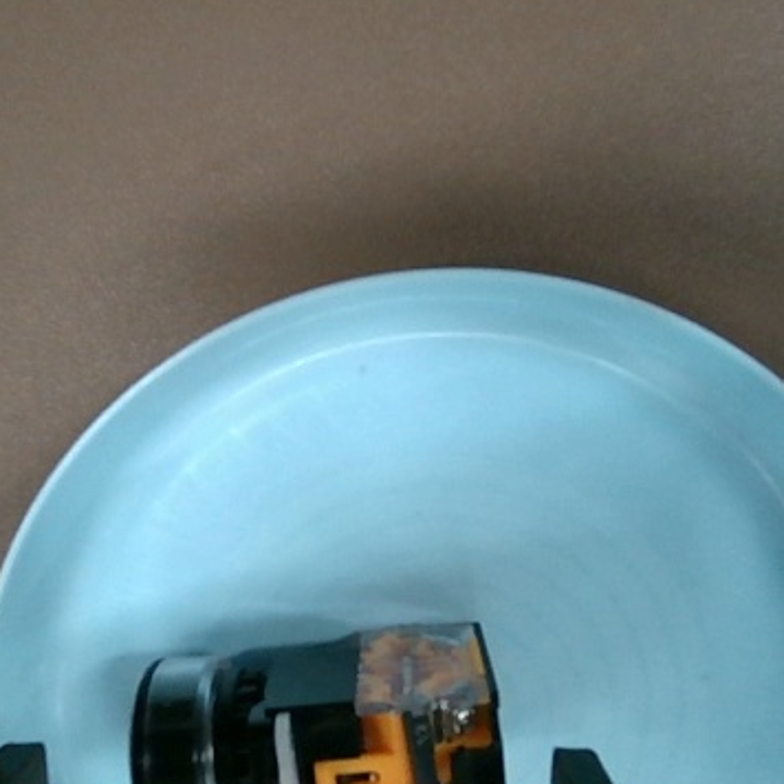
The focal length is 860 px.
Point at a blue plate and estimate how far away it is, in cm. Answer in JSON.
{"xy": [525, 441], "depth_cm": 16.5}
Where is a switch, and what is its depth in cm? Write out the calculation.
Pixel: (346, 738)
Opposite edges: (133, 769), (499, 730)
Span in pixels = √((499 − 133)² + (769 − 730)²) = 368 px
Physical span ≈ 6.5 cm
Depth = focal length × physical span / span in pixels = 860 × 6.5 / 368 = 15.2 cm
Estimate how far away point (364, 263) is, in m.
0.166
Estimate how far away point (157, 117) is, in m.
0.162
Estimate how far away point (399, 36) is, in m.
0.158
